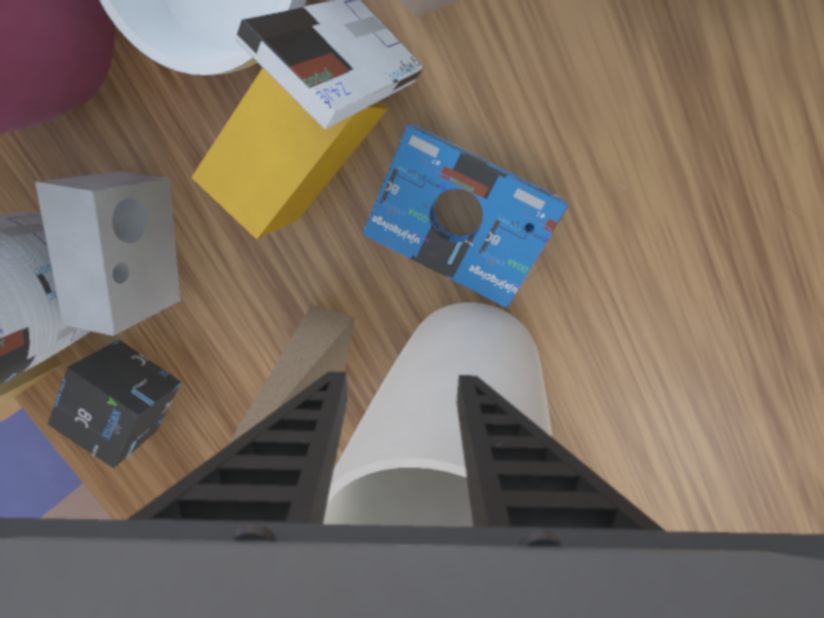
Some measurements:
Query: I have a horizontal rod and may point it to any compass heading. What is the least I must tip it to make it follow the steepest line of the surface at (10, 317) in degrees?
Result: 88
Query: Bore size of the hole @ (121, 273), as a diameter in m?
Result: 0.013
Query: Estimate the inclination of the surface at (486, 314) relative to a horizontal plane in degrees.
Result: 87
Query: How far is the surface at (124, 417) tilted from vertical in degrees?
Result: 90
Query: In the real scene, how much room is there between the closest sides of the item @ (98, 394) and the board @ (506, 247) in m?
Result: 0.203
